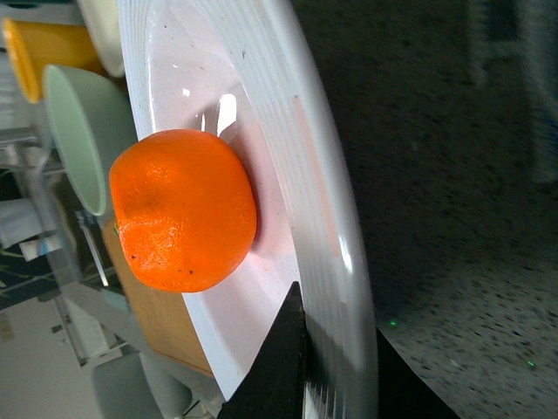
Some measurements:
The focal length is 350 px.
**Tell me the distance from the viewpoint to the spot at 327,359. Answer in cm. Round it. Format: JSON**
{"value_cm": 7}

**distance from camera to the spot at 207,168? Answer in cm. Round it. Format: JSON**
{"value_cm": 14}

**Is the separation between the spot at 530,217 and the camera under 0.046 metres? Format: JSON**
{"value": false}

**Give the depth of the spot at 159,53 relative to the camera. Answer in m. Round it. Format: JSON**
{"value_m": 0.17}

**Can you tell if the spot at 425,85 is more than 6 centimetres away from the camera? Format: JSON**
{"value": true}

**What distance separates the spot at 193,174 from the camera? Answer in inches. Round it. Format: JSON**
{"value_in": 5}

